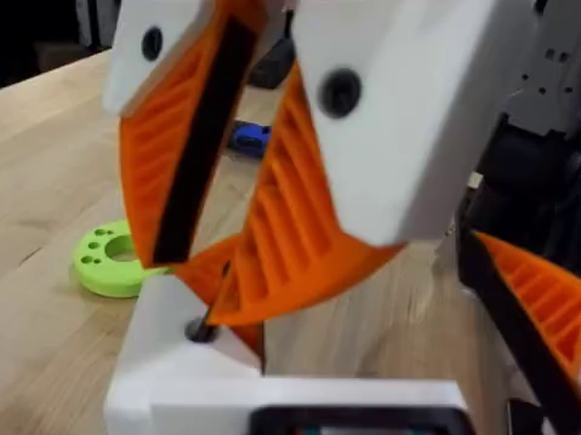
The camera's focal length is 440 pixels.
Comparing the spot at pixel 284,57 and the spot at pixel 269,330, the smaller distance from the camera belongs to the spot at pixel 269,330.
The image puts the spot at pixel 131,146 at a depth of 154 millimetres.
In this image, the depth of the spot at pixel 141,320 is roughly 108 millimetres.
